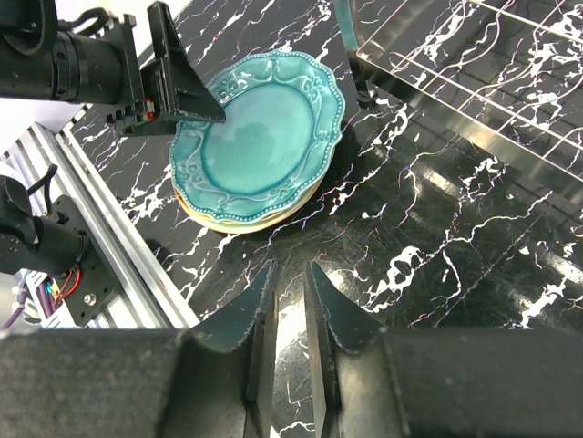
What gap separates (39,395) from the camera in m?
0.030

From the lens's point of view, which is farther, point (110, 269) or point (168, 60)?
point (110, 269)

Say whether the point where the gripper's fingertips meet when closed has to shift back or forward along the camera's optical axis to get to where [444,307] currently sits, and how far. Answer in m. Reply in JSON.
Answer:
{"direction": "forward", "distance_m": 0.146}

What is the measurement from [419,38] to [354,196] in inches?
7.88

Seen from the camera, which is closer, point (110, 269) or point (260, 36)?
point (110, 269)

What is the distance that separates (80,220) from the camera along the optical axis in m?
0.477

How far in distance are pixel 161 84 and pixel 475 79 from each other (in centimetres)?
30.5

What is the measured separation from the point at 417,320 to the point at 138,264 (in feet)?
1.062

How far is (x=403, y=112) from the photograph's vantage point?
14.66 inches

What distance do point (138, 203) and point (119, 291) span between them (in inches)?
4.48

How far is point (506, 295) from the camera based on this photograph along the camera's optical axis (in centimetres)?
28.3

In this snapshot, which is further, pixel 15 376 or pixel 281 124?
pixel 281 124

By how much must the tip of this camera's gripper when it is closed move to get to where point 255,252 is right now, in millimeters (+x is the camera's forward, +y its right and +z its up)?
(228, -40, -12)

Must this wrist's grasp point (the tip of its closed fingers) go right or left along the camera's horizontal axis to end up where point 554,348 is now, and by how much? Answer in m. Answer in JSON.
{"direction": "right", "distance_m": 0.026}

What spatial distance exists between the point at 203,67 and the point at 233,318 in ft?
1.656

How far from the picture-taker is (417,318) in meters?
0.300

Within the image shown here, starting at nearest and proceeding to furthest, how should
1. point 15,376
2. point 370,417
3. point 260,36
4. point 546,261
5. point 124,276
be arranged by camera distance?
point 15,376 < point 370,417 < point 546,261 < point 124,276 < point 260,36

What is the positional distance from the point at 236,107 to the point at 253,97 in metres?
0.024

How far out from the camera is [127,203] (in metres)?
0.470

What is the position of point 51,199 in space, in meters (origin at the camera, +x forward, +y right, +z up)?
(0.527, -0.364, 0.035)

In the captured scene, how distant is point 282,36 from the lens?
0.475m

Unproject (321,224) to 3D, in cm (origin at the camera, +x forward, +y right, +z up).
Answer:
(36.1, 2.6, -0.2)

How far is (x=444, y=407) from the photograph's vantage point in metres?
0.031

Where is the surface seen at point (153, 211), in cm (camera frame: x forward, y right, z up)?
(44.9, -17.9, 1.5)

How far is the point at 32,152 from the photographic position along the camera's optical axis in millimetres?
591

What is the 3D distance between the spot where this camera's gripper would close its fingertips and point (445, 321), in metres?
0.200

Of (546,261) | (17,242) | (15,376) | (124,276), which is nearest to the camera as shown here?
(15,376)
